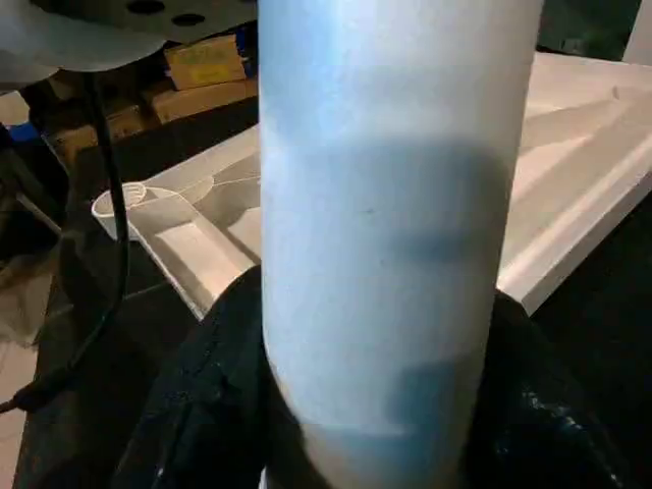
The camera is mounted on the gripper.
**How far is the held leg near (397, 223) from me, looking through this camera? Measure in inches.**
~2.3 in

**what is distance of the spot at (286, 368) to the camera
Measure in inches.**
~2.8 in

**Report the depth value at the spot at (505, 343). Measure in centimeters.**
~7.5 cm

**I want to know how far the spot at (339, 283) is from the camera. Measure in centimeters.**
~6.2 cm

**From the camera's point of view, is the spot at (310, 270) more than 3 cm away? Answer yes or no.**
yes

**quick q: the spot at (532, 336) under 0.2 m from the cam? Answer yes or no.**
yes

